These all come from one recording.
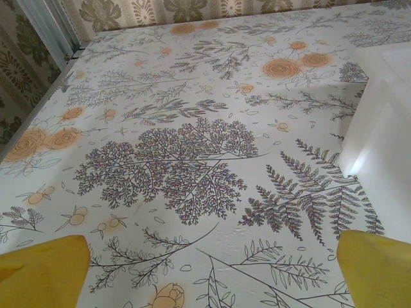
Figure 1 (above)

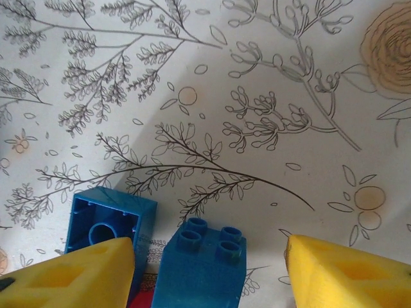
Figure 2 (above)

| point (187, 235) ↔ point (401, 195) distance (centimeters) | 9.4 |
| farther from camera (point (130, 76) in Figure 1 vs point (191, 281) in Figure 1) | point (130, 76) in Figure 1 |
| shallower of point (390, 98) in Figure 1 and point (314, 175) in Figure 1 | point (390, 98) in Figure 1 |
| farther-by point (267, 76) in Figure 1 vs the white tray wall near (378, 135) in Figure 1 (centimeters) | 12.7 |
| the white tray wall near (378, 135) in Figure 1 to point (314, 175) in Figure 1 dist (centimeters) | 5.2 |
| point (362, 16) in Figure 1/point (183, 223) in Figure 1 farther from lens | point (362, 16) in Figure 1 |
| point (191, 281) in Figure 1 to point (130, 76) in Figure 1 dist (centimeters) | 25.3 |
